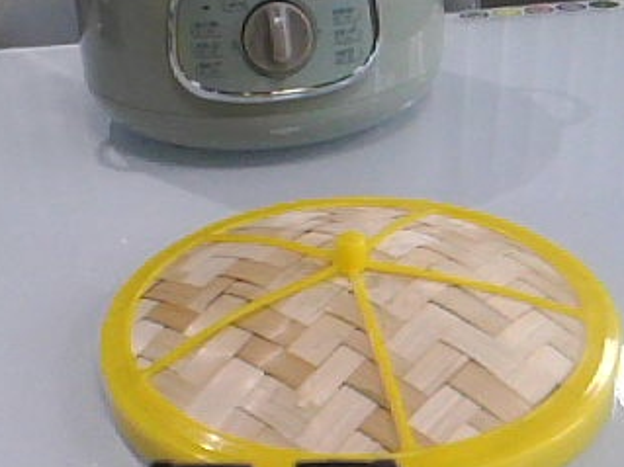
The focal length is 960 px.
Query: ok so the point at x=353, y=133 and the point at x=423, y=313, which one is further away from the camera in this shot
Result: point at x=353, y=133
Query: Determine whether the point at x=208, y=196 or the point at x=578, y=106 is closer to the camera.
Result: point at x=208, y=196
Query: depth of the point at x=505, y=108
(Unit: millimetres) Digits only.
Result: 675
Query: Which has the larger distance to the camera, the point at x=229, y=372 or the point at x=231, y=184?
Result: point at x=231, y=184
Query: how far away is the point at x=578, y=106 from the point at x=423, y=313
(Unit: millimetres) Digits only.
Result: 334
